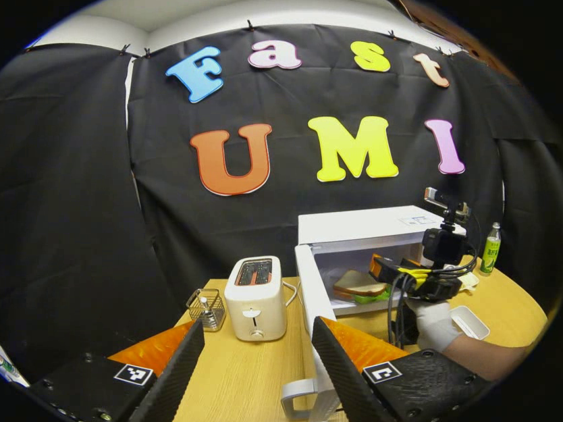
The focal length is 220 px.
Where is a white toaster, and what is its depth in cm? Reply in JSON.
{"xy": [253, 289], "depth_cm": 41.4}
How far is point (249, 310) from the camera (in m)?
0.397
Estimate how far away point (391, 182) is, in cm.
71.1
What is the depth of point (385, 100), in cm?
62.1
